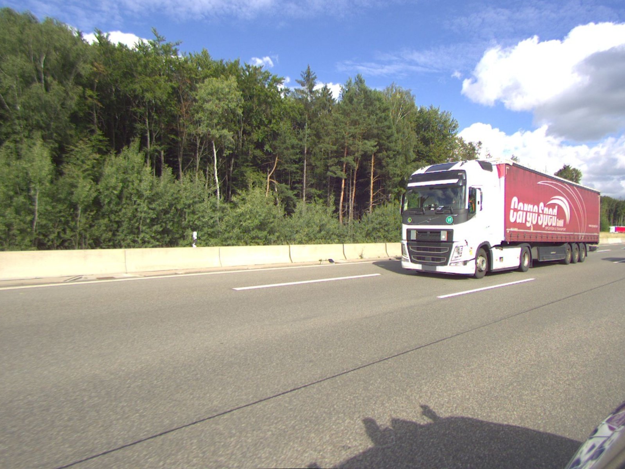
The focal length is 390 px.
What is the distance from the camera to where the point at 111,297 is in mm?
8378

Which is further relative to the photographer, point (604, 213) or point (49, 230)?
point (49, 230)

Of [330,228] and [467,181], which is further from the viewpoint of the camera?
[330,228]

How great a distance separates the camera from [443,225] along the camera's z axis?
12.7 metres

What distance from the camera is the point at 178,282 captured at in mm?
10826

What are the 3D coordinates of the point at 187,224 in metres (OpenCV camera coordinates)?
(-10.93, -0.80, 33.59)

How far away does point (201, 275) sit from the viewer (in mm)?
12543

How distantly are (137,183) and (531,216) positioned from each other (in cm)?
2543

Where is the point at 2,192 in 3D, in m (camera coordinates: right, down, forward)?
(-17.93, -2.33, 21.91)

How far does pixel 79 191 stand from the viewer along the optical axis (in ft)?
82.8

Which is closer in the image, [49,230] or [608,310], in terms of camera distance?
[608,310]

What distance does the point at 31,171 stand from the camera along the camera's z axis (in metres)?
23.3

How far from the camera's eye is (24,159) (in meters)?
26.1

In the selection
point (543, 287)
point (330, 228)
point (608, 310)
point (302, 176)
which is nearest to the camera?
point (608, 310)

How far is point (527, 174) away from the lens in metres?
15.0

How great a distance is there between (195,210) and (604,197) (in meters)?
29.2

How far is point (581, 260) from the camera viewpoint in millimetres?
20027

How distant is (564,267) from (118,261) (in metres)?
17.3

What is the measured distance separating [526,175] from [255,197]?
24.5 meters

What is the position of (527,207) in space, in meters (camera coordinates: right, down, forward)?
(8.15, -1.00, 14.95)

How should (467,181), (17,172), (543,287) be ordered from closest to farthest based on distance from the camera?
(543,287)
(467,181)
(17,172)

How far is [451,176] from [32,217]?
26053 millimetres

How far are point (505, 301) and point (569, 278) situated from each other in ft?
18.3
